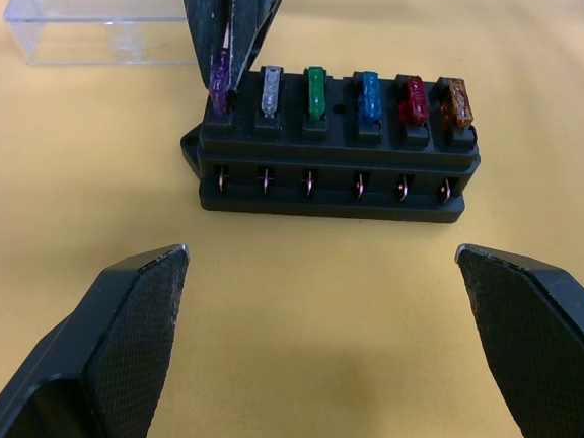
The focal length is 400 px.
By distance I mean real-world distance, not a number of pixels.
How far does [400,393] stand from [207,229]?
0.264ft

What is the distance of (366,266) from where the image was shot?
0.133 m

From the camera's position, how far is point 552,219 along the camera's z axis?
146 millimetres

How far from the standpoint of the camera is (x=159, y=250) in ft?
0.299

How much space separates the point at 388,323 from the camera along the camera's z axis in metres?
0.122

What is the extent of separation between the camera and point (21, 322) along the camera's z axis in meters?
0.119

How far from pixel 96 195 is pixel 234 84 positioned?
67 millimetres

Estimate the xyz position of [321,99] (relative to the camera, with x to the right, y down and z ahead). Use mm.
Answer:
(9, -38, 127)

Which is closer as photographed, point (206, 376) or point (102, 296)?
point (102, 296)

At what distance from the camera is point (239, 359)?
0.114 meters

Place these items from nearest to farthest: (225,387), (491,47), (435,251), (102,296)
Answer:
(102,296) < (225,387) < (435,251) < (491,47)

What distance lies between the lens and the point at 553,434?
67 millimetres

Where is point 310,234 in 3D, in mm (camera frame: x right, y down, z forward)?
(6, 5, 140)

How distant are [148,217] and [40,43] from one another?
12.1 cm

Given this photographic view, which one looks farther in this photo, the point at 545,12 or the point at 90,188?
the point at 545,12

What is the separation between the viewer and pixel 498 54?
19.9cm

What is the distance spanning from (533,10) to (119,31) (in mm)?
223
